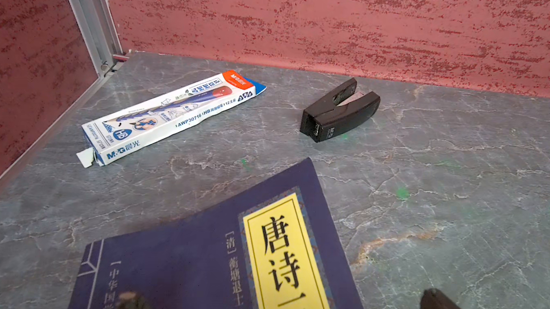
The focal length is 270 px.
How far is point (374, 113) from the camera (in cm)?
34.8
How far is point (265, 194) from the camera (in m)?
0.14
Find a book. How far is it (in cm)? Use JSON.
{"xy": [193, 288], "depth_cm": 12.8}
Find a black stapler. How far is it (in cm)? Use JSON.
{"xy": [339, 109], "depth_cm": 30.9}
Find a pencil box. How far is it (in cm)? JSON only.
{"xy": [169, 113], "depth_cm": 29.4}
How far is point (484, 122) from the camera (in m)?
0.36
